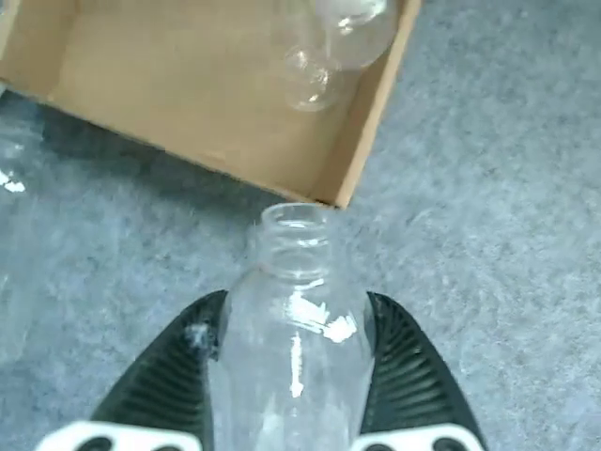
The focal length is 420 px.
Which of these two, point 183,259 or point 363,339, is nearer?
point 363,339

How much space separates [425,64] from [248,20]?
9.6 cm

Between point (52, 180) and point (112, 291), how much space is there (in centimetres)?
6.2

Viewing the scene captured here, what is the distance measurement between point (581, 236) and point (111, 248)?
0.855ft

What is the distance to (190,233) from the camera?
218 mm

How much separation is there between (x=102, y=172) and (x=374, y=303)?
161mm

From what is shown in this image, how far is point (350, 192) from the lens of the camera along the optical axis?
0.612ft

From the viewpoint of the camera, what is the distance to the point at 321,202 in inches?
7.83

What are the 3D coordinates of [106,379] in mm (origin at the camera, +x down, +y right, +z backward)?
(78, -105, -217)

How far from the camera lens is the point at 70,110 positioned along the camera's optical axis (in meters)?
0.170

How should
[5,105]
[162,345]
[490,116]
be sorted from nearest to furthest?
[162,345]
[5,105]
[490,116]

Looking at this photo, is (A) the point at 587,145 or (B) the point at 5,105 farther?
(A) the point at 587,145

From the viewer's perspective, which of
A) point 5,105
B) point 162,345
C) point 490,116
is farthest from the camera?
point 490,116

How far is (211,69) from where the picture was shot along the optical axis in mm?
214

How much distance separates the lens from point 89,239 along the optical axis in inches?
8.35

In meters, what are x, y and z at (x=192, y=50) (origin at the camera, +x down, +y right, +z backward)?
(-0.088, -0.059, -0.212)

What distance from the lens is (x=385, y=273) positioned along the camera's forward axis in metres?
0.233

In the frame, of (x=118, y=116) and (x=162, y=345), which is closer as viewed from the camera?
(x=162, y=345)

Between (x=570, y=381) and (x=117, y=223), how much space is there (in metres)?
0.272

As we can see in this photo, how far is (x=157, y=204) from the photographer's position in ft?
0.706

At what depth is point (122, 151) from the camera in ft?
0.695

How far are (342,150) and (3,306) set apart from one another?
18.4 cm

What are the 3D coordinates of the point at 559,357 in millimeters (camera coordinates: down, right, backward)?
(78, 147, -251)
